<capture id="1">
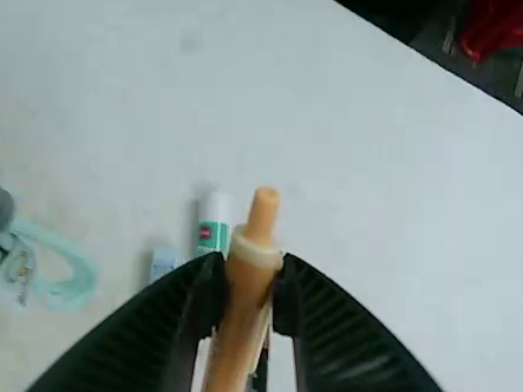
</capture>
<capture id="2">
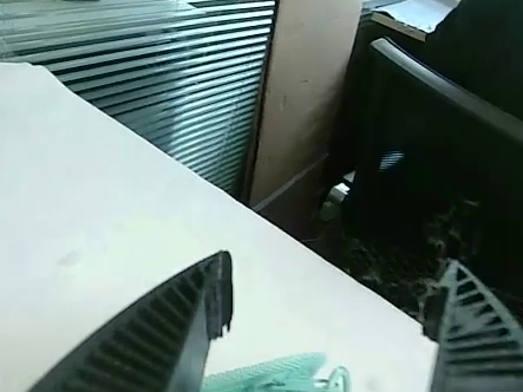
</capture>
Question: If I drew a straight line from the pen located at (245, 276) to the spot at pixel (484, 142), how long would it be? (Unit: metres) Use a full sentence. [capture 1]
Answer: A straight line from the pen located at (245, 276) to the spot at pixel (484, 142) would be 0.417 m long.

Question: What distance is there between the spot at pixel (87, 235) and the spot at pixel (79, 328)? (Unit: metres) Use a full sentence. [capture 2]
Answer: The spot at pixel (87, 235) and the spot at pixel (79, 328) sit about 0.109 m from each other.

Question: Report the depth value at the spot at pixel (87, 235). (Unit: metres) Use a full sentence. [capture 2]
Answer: In camera coordinates, the spot at pixel (87, 235) has a depth of 0.524 m.

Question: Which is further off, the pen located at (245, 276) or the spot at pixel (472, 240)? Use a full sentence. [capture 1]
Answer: Seen from the camera, of the pen located at (245, 276) and the spot at pixel (472, 240) the further one is the spot at pixel (472, 240).

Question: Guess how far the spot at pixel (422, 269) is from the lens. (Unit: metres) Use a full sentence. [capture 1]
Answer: The range from the camera to the spot at pixel (422, 269) is 0.438 m.

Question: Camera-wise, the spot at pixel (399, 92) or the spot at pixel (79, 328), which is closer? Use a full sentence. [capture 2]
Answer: The nearer to the camera, of the spot at pixel (399, 92) and the spot at pixel (79, 328), is the spot at pixel (79, 328).

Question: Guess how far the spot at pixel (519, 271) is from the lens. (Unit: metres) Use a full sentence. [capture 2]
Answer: The image puts the spot at pixel (519, 271) at a depth of 0.693 m.

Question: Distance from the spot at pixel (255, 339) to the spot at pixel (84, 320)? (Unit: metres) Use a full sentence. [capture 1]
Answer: Measured in 3D, the distance from the spot at pixel (84, 320) to the spot at pixel (255, 339) is 0.229 m.

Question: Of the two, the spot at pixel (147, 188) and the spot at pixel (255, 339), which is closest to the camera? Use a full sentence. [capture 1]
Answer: In the comparison between the spot at pixel (147, 188) and the spot at pixel (255, 339), the closer to the camera is the spot at pixel (255, 339).

